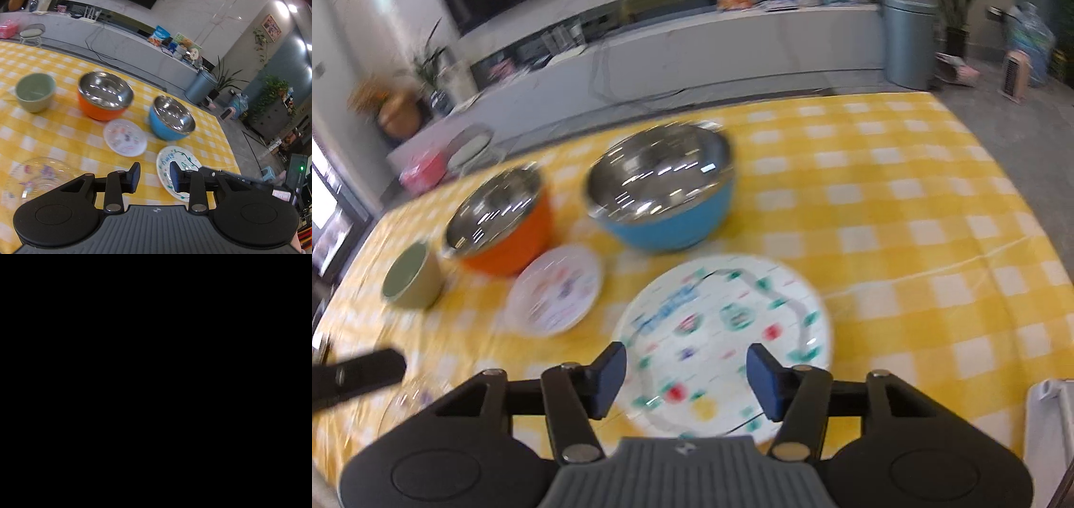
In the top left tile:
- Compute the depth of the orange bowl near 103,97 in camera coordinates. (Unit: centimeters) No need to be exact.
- ~30 cm.
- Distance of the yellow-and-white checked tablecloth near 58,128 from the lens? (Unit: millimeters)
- ~234 mm.
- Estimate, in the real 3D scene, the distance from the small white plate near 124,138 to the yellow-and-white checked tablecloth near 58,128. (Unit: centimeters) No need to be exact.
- ~14 cm.
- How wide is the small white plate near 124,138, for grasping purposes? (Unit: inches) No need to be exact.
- ~4 in.
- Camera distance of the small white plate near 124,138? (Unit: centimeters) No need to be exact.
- ~31 cm.
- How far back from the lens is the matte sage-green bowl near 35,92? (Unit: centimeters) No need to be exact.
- ~22 cm.
